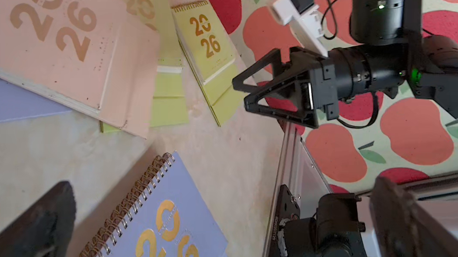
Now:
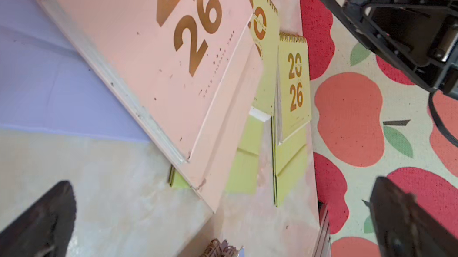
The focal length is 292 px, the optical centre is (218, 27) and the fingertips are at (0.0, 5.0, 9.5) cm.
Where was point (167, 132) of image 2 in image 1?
[74, 97]
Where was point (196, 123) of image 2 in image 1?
[99, 87]
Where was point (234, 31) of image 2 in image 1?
[112, 22]
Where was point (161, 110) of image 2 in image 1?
[64, 87]
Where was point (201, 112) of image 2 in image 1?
[100, 79]
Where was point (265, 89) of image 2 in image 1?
[169, 50]
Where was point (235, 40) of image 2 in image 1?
[116, 27]
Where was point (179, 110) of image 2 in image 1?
[80, 83]
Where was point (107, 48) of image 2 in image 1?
[9, 66]
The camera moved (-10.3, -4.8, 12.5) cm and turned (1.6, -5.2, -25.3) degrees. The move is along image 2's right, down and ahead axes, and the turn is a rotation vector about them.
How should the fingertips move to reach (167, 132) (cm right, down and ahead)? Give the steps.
Same point in image 1: (74, 97)
Lens distortion: small
Corrected for the turn = (74, 97) rotated by (-1.6, 5.2, 25.3) degrees = (87, 42)
Parallax in y = 42 - 132 = -90 px
Pixels from centre = 42 - 27 = 15 px
Depth = (focal length × move down - pixels from centre × move ahead) / parallax = (292 × (-4.8) - 15 × 12.5) / (-90) = (-1401.6 - 187.5) / (-90) = -1589.1 / (-90) = 17.7 cm
Right of the camera ≈ -3.1 cm
Down from the camera ≈ 6.0 cm
From the fingertips = (right, down, depth) - fingertips = (-3.1, 6.0, 17.7) - (0.0, 5.0, 9.5) = (-3.1, 1.0, 8.2) cm
Between the fingers? no
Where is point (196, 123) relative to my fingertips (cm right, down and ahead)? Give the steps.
Same point in image 1: (99, 87)
Lens distortion: small
Corrected for the turn = (99, 87) rotated by (-1.6, 5.2, 25.3) degrees = (112, 44)
Parallax in x = 112 - 196 = -84 px
Pixels from centre = 112 - 218 = -106 px
Depth = (focal length × move right - pixels from centre × move ahead) / parallax = (292 × (-10.3) - (-106) × 12.5) / (-84) = (-3007.6 - (-1325)) / (-84) = -1682.6 / (-84) = 20.0 cm
Right of the camera ≈ -1.5 cm
Down from the camera ≈ 6.2 cm
From the fingertips = (right, down, depth) - fingertips = (-1.5, 6.2, 20.0) - (0.0, 5.0, 9.5) = (-1.5, 1.2, 10.5) cm
Between the fingers? no
